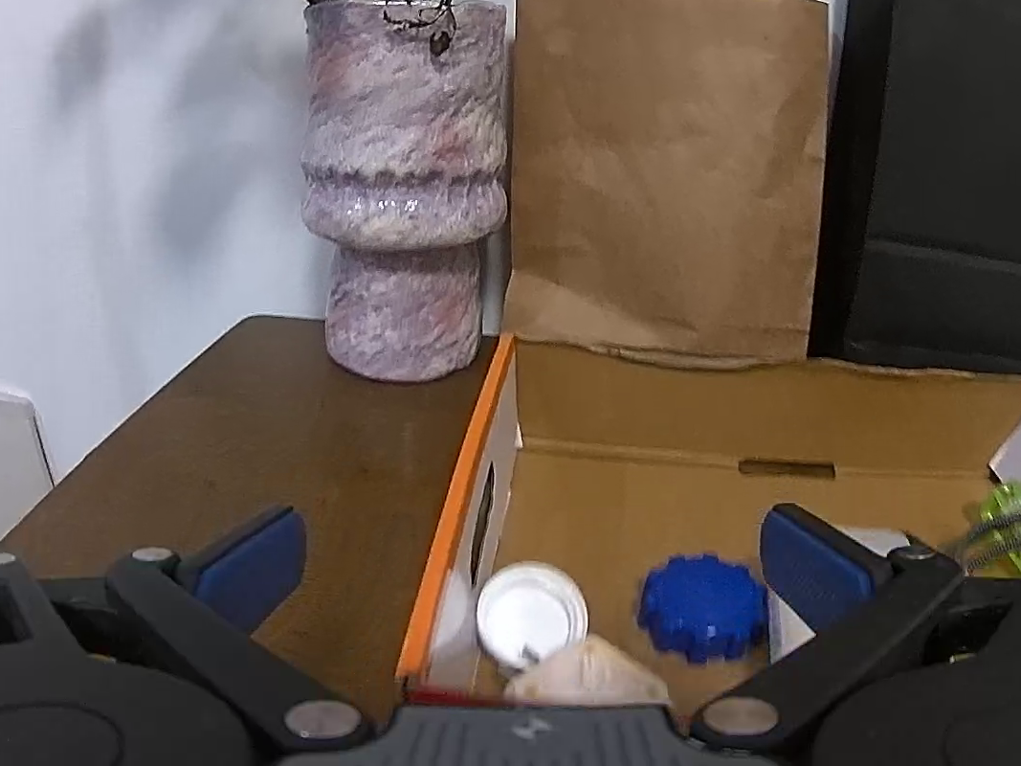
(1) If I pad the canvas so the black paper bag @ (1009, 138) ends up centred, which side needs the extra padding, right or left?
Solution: right
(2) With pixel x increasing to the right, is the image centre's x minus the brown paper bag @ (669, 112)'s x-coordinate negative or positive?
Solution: negative
